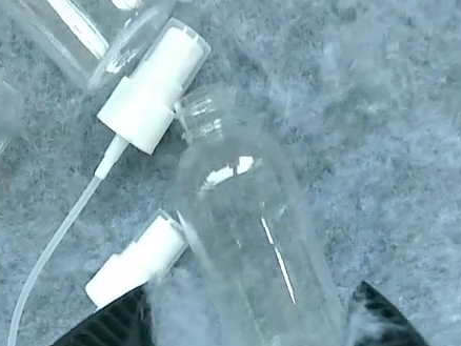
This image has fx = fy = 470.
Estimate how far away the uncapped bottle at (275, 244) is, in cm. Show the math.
Real span ≈ 4.5 cm
Endpoints: (204, 270), (315, 231)
Apparent span = √((315 − 204)² + (270 − 231)²) = 118 px
Distance from the camera = focal length × real span / apparent span = 470 × 4.5 / 118 = 17.9 cm
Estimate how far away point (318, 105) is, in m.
0.173
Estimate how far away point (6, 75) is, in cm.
17.5
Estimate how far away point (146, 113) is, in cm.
15.8
